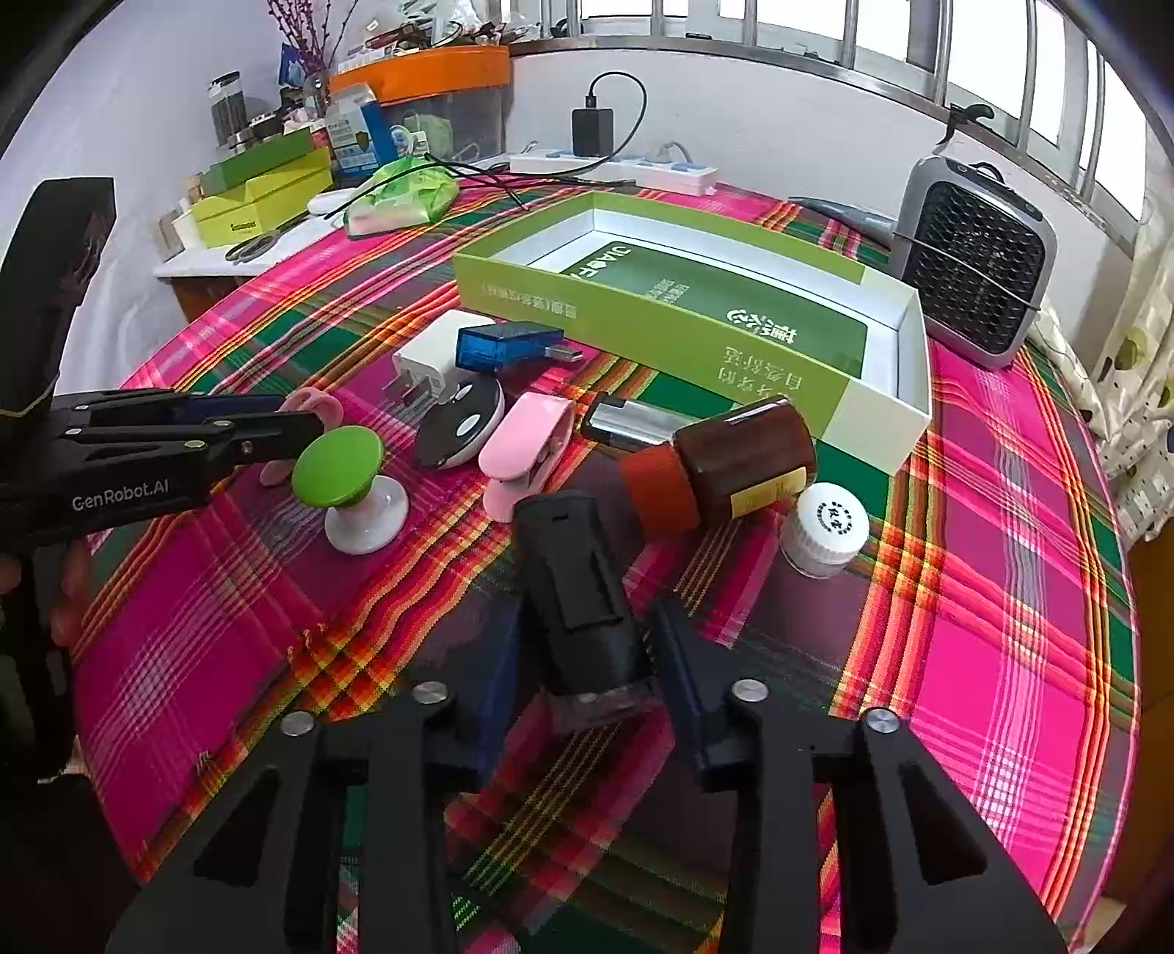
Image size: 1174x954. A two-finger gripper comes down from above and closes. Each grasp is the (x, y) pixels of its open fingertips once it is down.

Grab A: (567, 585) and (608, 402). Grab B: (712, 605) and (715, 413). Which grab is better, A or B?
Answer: B

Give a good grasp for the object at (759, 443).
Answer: [[662, 437], [870, 596]]

